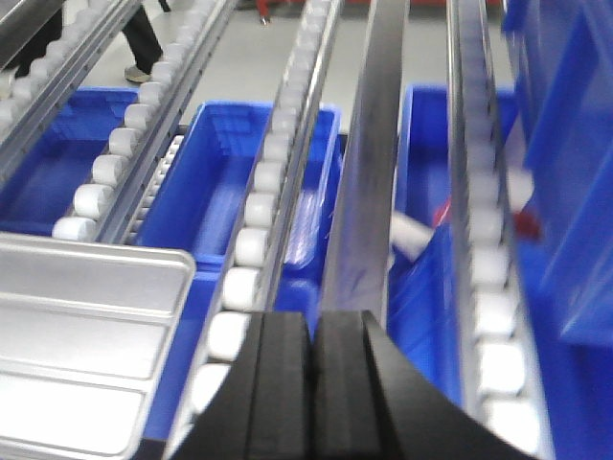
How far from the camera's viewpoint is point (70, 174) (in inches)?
40.62

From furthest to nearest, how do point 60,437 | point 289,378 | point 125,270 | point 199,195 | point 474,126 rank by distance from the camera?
point 199,195 → point 474,126 → point 125,270 → point 60,437 → point 289,378

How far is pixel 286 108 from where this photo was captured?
1.547 feet

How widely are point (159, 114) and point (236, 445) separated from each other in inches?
18.11

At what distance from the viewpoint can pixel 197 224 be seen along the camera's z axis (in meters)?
0.944

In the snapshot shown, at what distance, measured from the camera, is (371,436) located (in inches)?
3.05

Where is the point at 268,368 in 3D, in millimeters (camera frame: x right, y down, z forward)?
(-7, 30, 91)

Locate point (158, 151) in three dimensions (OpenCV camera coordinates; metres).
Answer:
(-0.148, -0.062, 0.472)

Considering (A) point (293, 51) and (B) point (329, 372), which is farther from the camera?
(A) point (293, 51)

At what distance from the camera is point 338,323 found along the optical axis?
0.352 ft

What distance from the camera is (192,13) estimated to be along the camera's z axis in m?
0.654

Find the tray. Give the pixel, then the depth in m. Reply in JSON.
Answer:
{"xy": [85, 334], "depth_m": 0.302}

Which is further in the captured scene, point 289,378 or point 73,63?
point 73,63

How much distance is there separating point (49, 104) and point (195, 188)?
17.72 inches

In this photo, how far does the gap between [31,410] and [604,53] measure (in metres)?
0.365

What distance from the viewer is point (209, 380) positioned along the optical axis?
0.291 metres

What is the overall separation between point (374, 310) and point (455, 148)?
19.1 centimetres

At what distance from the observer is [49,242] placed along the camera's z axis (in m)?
0.345
